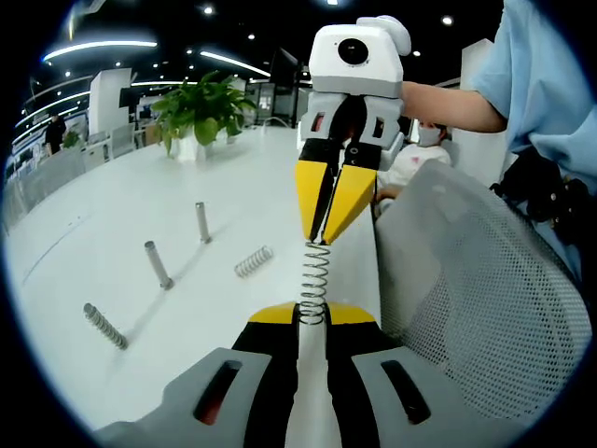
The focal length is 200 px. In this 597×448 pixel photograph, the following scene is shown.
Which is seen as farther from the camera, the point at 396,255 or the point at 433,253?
the point at 396,255

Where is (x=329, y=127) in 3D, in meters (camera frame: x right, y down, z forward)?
(0.017, -0.068, 0.136)

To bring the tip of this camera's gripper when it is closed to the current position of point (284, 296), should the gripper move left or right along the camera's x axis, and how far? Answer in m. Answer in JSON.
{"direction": "left", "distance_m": 0.026}

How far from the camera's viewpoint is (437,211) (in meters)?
0.223

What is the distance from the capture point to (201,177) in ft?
1.461

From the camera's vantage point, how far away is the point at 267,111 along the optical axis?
526.3 centimetres

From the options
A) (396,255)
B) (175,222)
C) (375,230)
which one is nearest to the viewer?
(396,255)

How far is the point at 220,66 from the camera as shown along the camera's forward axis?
155.19 inches

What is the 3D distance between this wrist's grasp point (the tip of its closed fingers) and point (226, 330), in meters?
0.093

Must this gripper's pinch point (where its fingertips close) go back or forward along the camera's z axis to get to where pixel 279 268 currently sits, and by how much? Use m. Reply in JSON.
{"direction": "forward", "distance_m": 0.112}

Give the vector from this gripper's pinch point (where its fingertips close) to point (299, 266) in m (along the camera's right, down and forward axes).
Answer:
(-0.012, 0.000, 0.119)

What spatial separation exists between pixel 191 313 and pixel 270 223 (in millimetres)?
185

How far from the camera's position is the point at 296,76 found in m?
1.721

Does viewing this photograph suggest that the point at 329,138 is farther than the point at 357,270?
No

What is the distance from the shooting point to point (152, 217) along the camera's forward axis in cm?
27.4

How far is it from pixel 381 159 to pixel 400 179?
907mm

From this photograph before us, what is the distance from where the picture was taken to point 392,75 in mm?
111

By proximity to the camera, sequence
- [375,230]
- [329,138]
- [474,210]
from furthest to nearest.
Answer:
[375,230], [474,210], [329,138]

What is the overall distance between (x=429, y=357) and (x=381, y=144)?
0.206m

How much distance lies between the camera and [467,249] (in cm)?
16.8

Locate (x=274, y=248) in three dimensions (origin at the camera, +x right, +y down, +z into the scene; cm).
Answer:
(-4.2, 4.1, 25.7)

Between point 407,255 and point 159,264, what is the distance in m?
0.293

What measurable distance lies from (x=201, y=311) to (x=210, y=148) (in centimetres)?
61.3

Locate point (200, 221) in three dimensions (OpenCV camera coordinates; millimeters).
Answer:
(-137, 5, 229)

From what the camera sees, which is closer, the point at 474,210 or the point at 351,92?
the point at 351,92

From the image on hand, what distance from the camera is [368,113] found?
0.131 m

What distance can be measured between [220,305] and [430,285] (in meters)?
0.229
